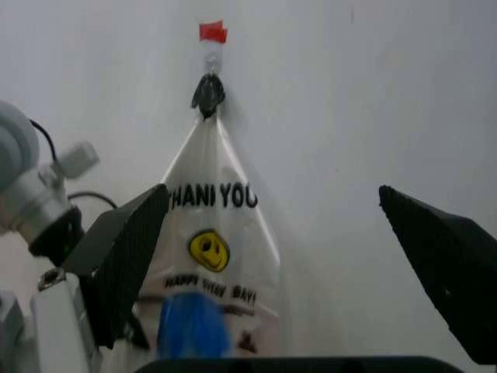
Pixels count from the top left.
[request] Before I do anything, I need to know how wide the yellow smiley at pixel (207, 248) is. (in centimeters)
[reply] 8.7 centimeters
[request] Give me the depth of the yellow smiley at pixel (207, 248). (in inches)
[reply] 20.8 inches
